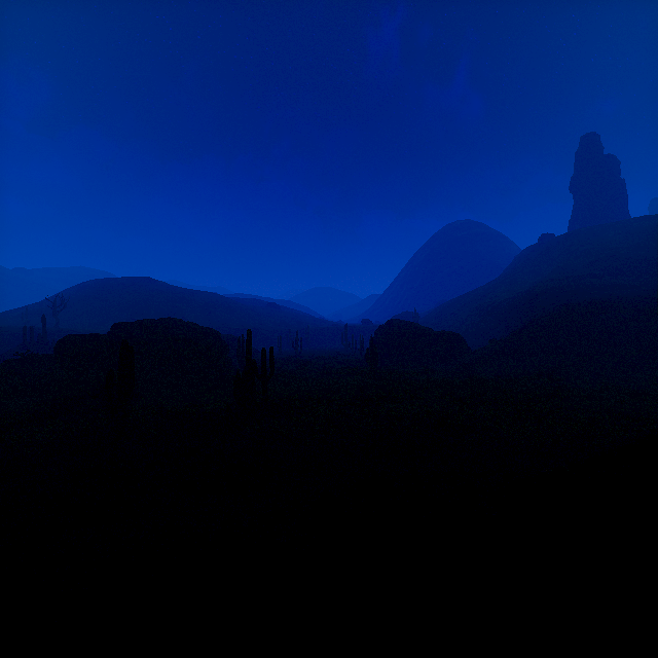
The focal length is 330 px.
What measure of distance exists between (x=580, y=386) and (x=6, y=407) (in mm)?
32327

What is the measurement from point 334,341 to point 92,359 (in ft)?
198

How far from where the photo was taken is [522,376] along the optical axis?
24.5 metres

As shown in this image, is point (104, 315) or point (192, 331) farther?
point (104, 315)

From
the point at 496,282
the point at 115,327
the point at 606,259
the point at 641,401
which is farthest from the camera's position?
the point at 496,282

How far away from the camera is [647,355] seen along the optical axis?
26.1m

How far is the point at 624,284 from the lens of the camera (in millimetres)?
44406

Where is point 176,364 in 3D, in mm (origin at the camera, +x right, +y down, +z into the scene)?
(-11108, 2581, 23938)

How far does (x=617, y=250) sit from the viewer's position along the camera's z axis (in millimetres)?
54844

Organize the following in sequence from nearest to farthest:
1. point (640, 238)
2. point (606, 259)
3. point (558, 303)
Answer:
point (558, 303), point (606, 259), point (640, 238)

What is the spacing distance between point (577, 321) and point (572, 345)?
402cm

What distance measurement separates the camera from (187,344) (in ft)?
83.1

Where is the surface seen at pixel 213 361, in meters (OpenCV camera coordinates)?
(-9.20, 2.57, 26.16)

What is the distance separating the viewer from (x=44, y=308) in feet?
229

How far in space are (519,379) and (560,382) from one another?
94.0 inches

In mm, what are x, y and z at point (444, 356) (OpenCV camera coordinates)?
(12217, 2878, 34750)

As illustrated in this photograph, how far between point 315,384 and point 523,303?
1480 inches

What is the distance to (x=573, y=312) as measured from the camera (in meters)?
34.7

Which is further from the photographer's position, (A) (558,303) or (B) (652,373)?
(A) (558,303)

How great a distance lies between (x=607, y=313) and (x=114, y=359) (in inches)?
1712

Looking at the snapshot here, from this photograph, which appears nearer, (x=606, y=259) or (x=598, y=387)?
(x=598, y=387)

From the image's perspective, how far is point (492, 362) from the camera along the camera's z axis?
1203 inches

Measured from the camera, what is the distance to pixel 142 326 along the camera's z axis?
27.6 metres
